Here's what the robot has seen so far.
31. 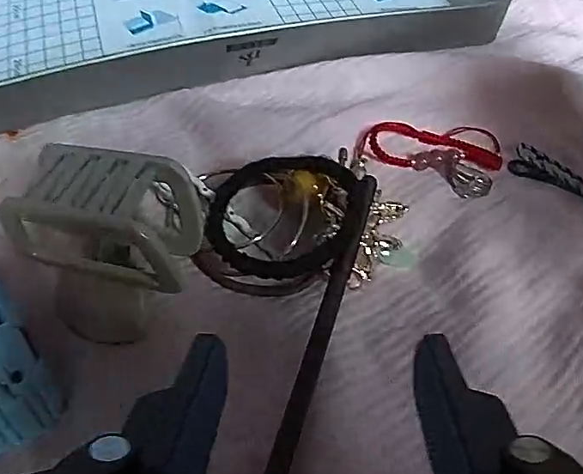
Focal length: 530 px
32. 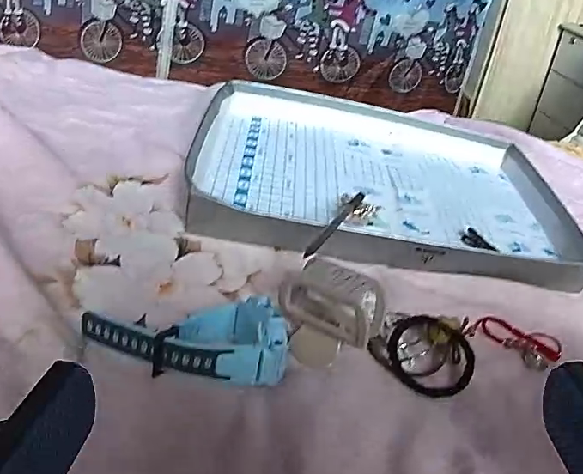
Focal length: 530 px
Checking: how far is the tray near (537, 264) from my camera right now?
About 393 mm from the camera.

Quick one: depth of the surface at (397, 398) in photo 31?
Roughly 153 mm.

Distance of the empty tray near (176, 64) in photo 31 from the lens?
Roughly 212 mm.

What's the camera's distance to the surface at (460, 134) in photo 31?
Approximately 241 mm.

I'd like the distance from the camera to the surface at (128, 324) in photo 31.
I'd say 166 mm.

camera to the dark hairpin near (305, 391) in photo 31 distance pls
Looks like 143 mm.

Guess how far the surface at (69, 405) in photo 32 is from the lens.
It's about 94 mm away.

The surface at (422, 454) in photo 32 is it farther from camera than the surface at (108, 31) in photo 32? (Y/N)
N

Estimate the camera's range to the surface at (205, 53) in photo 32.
Maybe 1096 mm.

